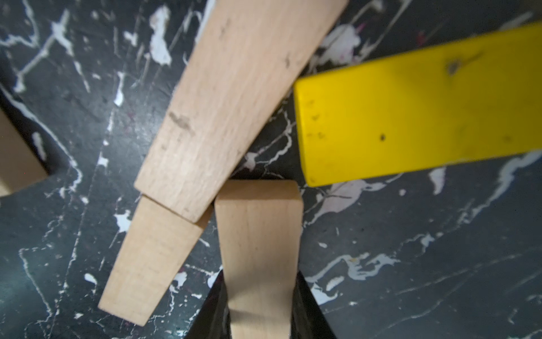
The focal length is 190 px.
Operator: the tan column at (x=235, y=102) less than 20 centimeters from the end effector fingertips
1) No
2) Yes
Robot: 2)
